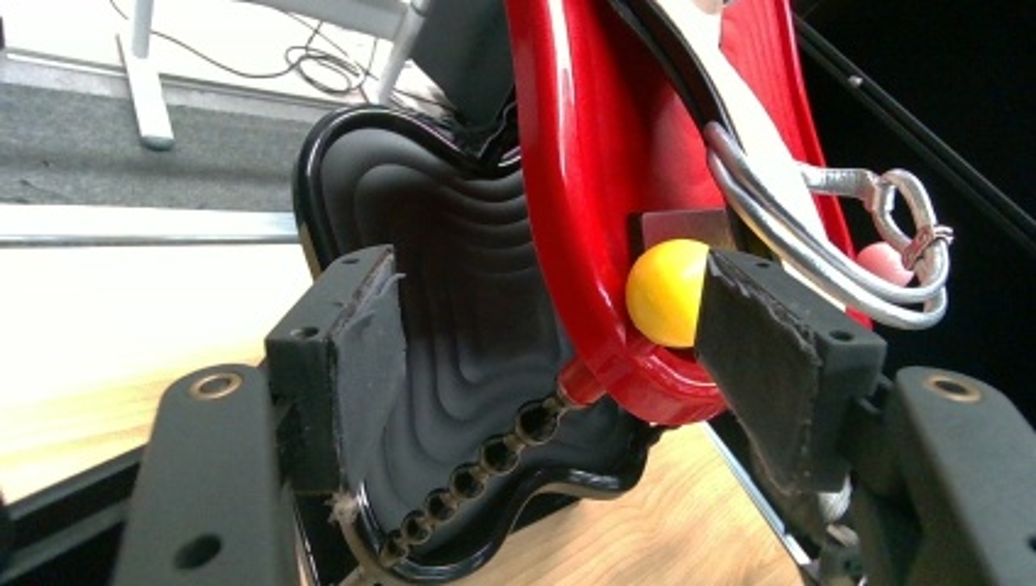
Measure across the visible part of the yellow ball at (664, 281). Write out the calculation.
Physical size ≈ 3.0 cm
Opposite edges: (656, 342), (671, 240)
Apparent size = √((671 − 656)² + (342 − 240)²) = 103 px
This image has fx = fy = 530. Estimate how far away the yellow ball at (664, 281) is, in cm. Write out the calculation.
Distance = focal length × physical size ÷ apparent size = 530 × 3.0 ÷ 103 = 15.4 cm
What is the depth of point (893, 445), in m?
0.068
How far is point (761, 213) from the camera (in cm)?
13.0
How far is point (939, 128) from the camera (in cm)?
97.6
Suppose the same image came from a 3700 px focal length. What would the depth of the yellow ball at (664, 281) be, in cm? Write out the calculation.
Distance = focal length × physical size ÷ apparent size = 3700 × 3.0 ÷ 103 = 107.8 cm
